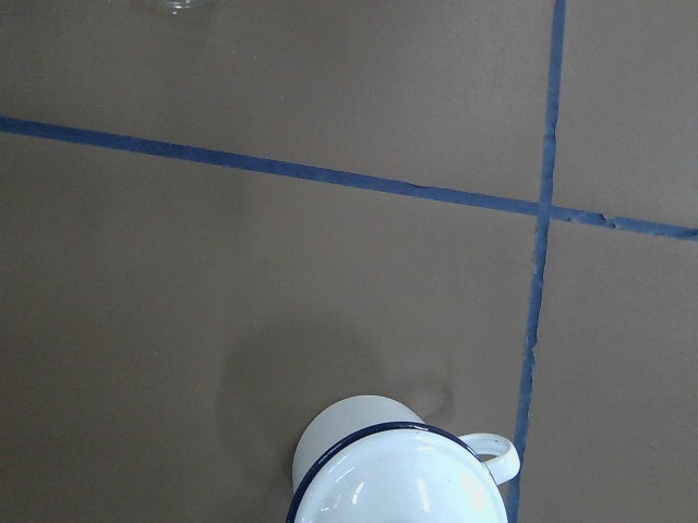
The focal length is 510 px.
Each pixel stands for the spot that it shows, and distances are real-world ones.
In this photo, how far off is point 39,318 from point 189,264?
3.89 inches

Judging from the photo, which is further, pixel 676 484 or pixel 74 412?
pixel 676 484

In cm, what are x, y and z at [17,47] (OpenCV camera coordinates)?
(-21.6, -14.2, 32.9)

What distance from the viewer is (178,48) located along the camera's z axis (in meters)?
0.343

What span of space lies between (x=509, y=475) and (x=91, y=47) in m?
0.377

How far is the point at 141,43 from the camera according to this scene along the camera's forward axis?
13.38 inches

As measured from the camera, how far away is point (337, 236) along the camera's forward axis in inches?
13.89

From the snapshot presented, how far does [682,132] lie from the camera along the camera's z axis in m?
0.393

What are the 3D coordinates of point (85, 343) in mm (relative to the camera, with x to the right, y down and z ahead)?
(-170, 52, 327)

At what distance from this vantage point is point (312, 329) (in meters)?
0.348

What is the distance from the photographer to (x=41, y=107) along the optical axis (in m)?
0.329

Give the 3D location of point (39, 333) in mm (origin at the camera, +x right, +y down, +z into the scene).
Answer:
(-198, 45, 323)

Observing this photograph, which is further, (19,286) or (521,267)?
(521,267)

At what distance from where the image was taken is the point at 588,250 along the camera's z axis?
37.9cm

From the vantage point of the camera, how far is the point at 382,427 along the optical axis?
255mm

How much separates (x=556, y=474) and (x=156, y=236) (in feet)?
1.082

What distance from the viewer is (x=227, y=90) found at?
1.136 feet

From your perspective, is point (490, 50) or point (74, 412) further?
point (490, 50)

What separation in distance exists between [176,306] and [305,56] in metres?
0.195

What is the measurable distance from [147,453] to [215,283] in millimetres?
118

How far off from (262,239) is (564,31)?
27.7cm
